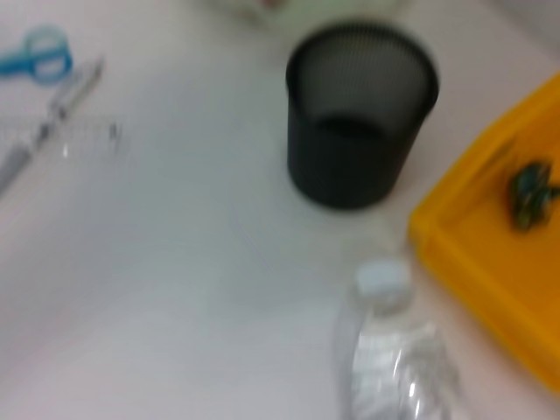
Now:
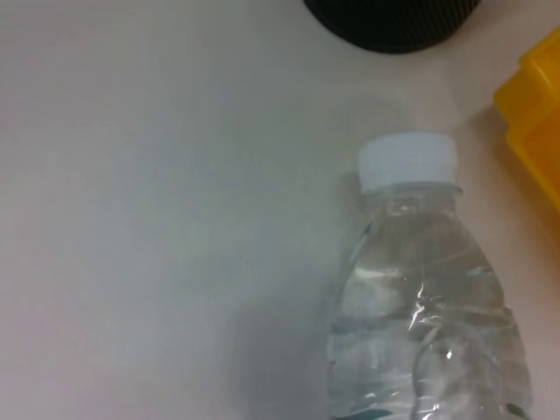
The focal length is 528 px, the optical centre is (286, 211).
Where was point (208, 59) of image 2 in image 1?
[244, 225]
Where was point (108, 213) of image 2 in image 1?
[194, 321]
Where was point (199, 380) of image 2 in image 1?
out of view
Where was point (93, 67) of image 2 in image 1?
[180, 238]
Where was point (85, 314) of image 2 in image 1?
[185, 383]
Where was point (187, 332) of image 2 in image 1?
[245, 389]
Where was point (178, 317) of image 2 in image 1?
[239, 380]
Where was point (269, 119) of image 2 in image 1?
[283, 256]
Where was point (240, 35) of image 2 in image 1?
[261, 210]
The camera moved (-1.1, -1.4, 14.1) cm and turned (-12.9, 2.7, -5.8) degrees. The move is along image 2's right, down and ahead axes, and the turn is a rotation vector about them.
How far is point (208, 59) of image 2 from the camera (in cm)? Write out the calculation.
Same point in image 1: (244, 225)
Lens distortion: small
Without the rotation = (244, 225) rotated by (12.9, -2.7, 5.8) degrees = (223, 99)
Parallax in y = 99 - 59 = 40 px
Pixels from centre = 99 - 211 = -112 px
Depth = (focal length * move down - pixels from centre * move ahead) / parallax = (528 * (-1.4) - (-112) * 14.1) / 40 = (-739.2 - (-1579.2)) / 40 = 840 / 40 = 21.0 cm
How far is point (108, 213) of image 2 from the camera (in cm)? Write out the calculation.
Same point in image 1: (194, 321)
Lens distortion: small
Without the rotation = (194, 321) rotated by (12.9, -2.7, 5.8) degrees = (165, 190)
Parallax in x = 165 - 108 = 57 px
Pixels from centre = 165 - 286 = -121 px
Depth = (focal length * move right - pixels from centre * move ahead) / parallax = (528 * (-1.1) - (-121) * 14.1) / 57 = (-580.8 - (-1706.1)) / 57 = 1125.3 / 57 = 19.7 cm
